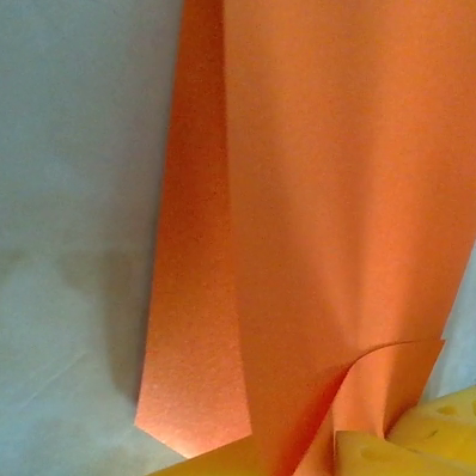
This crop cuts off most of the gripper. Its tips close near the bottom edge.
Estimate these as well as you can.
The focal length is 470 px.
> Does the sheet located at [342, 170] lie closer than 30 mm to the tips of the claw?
No
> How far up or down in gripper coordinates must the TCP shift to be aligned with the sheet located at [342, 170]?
Up 52 mm
